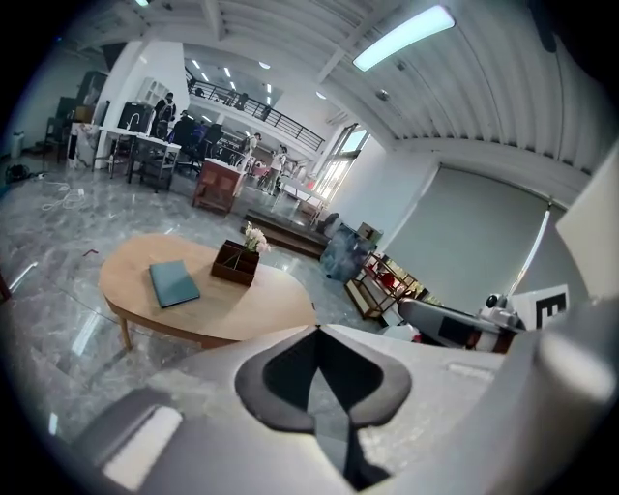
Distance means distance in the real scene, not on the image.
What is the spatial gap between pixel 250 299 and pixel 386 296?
5.725ft

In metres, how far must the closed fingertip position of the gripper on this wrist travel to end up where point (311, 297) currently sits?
1.531

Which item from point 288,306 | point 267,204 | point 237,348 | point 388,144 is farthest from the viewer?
point 267,204

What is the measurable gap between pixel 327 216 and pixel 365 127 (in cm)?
202.2

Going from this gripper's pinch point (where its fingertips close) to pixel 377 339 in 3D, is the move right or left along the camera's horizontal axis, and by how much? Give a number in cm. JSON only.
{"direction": "right", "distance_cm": 3.6}

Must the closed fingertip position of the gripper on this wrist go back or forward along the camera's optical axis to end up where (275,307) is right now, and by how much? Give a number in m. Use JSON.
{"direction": "forward", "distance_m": 0.516}

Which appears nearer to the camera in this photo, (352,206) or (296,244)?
(296,244)

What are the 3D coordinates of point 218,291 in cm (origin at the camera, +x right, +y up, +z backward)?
(-39.1, -16.5, -52.7)

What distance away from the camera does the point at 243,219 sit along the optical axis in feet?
7.350

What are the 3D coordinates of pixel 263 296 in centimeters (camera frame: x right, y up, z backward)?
(-23.3, -21.0, -64.8)

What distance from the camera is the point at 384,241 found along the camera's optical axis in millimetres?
2134

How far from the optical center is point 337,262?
2.109 meters

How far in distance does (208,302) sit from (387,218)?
2449mm

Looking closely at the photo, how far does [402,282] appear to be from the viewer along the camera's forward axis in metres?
1.525

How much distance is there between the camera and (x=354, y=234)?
1950 mm

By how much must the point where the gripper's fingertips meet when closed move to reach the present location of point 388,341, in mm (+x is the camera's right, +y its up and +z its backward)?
(41, -6, 30)

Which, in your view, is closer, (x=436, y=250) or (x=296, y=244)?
(x=436, y=250)

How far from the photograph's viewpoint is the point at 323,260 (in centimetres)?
240.2

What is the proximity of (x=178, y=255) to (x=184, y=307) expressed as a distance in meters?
0.294

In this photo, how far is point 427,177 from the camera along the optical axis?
1745 mm

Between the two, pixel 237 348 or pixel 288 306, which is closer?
pixel 237 348

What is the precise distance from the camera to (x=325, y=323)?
1.313 meters

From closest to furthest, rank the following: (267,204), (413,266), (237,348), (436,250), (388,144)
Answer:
(237,348) → (436,250) → (413,266) → (388,144) → (267,204)

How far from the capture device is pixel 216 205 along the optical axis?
202.3 cm

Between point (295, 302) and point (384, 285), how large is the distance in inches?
58.61

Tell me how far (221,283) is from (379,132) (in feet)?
10.629

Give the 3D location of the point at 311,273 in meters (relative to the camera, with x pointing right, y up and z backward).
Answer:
(-0.019, -0.306, -2.039)
